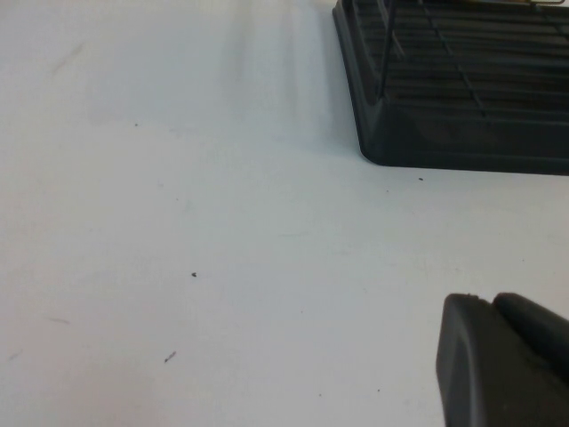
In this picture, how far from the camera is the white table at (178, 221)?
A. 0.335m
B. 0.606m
A. 0.335m
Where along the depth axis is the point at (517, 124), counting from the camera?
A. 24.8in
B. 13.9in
B. 13.9in
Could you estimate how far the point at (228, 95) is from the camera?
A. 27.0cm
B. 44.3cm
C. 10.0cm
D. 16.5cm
B. 44.3cm
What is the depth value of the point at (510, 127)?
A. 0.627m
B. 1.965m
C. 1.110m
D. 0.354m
D. 0.354m
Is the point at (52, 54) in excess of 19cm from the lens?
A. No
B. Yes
B. Yes
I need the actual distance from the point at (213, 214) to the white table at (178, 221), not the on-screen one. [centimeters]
2.2cm
